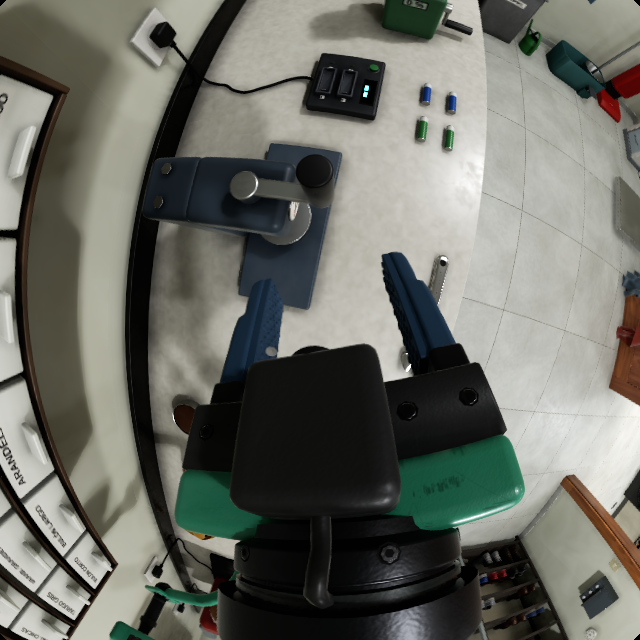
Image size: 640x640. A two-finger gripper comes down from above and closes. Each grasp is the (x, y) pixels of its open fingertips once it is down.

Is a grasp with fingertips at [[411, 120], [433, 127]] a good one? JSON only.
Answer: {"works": true}

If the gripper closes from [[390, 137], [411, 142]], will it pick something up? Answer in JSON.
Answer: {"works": false, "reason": "misses"}

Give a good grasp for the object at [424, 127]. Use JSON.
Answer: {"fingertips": [[411, 127], [432, 133]]}

